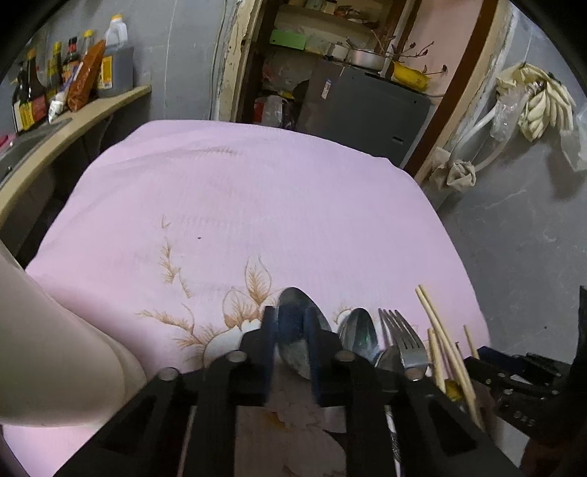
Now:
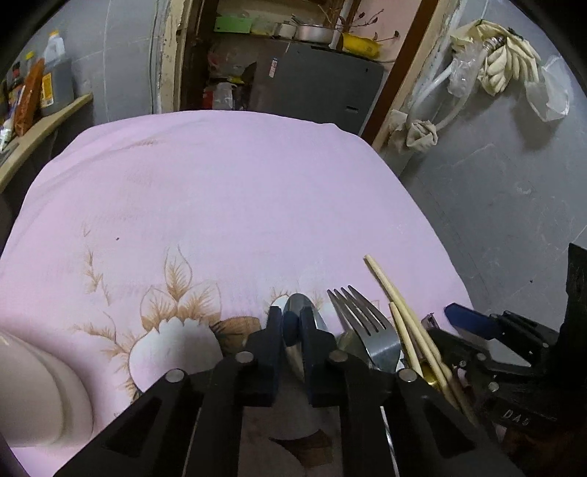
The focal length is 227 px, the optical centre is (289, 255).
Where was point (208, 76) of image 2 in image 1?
[261, 88]
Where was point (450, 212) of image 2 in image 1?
[479, 252]
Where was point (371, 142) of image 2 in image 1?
[414, 176]
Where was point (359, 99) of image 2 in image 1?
[405, 131]
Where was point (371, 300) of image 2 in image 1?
[411, 323]
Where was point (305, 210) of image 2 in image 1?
[366, 240]
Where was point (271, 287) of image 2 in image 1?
[340, 302]
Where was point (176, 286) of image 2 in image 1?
[257, 291]
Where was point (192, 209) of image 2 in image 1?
[272, 224]
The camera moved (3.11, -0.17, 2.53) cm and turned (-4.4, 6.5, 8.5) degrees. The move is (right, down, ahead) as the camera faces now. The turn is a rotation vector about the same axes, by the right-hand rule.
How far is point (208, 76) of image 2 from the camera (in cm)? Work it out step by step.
Same point in image 1: (261, 88)
Lens distortion: too large to triangulate
Depth by eye: about 108.2 cm
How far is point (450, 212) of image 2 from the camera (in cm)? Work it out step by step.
Same point in image 1: (479, 252)
Lens distortion: too large to triangulate
Depth by eye: about 57.6 cm
